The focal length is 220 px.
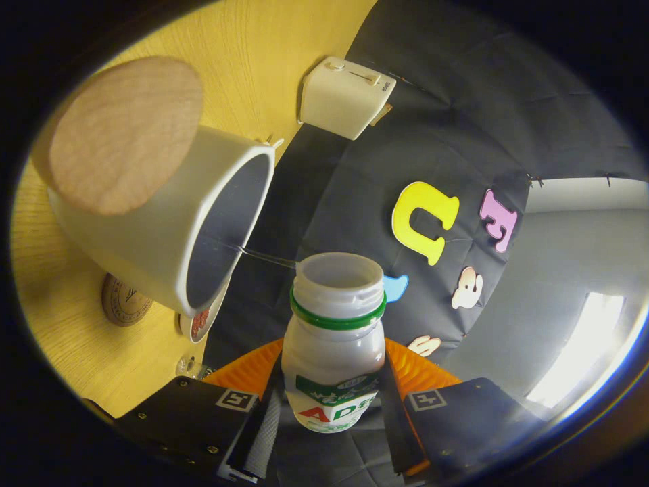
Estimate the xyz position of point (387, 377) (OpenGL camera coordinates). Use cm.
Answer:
(3.1, -7.8, -9.0)

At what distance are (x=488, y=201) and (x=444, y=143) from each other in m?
0.48

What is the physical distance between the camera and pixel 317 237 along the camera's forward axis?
0.78 m

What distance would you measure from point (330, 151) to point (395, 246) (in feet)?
1.63

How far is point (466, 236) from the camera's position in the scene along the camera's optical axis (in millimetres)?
985

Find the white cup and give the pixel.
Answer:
[168, 223]

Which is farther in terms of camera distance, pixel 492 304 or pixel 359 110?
pixel 492 304

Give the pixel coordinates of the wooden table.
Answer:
(74, 338)

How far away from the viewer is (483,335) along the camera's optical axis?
1031mm

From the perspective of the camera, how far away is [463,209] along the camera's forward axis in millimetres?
974

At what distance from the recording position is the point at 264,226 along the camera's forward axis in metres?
0.74

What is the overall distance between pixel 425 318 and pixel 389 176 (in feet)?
2.52

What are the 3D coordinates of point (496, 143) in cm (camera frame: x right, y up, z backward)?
(117.3, 82.7, -103.1)

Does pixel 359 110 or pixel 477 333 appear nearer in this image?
pixel 359 110

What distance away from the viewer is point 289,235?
760 millimetres

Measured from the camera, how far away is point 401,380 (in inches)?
3.17

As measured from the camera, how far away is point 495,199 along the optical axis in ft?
3.46

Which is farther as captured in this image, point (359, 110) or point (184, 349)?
point (359, 110)

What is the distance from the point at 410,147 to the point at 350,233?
54.9cm
